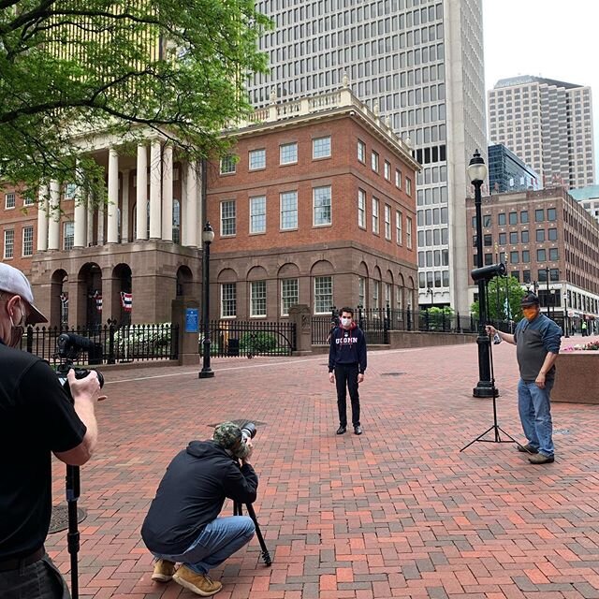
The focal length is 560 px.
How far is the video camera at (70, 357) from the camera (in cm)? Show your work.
Edge pixels: (70, 332), (70, 397)
Actual size ~ 30.3 cm
Size in pixels = 397 - 332 = 65 px
Distance = focal length * actual size / size in pixels = 560 * 30.3 / 65 = 261.0 cm
